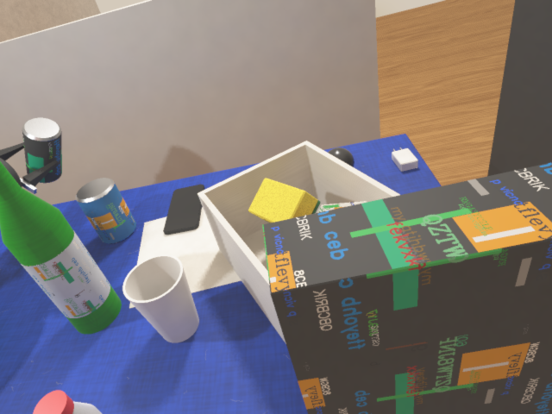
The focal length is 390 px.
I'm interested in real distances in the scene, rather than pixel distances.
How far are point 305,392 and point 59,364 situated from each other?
424 millimetres

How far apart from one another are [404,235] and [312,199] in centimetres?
31.2

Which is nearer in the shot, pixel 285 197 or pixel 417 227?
pixel 417 227

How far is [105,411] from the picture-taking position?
0.458 m

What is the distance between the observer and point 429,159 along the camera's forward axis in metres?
2.241

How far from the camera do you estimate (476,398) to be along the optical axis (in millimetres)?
299

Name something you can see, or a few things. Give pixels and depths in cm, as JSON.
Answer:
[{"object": "can", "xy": [42, 147], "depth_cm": 68.8}, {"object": "phone", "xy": [184, 210], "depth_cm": 74.7}, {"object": "sponge", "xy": [282, 202], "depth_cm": 53.8}, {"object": "cup", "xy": [167, 307], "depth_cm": 46.5}]

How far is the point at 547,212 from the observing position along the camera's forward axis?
21.8 centimetres

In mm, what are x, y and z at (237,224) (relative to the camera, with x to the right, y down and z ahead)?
(-65, 29, 636)

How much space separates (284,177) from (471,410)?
0.411 meters

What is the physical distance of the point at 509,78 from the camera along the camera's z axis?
0.755 metres

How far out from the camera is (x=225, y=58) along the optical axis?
968 mm

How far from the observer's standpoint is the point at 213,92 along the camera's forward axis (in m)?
1.020

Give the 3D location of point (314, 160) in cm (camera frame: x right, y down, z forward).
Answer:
(6.0, -7.5, 62.8)

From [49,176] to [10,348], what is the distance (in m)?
0.338

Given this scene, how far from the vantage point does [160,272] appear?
20.52 inches
